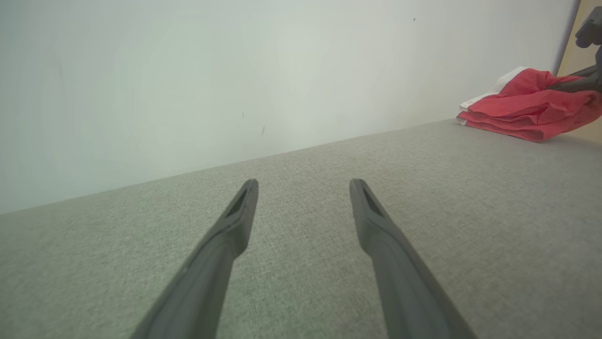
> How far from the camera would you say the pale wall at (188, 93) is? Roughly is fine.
38 cm
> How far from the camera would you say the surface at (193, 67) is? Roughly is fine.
37 cm
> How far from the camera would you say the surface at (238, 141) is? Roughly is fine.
45 cm
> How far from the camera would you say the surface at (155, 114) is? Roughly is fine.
36 cm
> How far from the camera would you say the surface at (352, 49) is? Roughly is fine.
49 cm
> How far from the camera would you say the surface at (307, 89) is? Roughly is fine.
48 cm
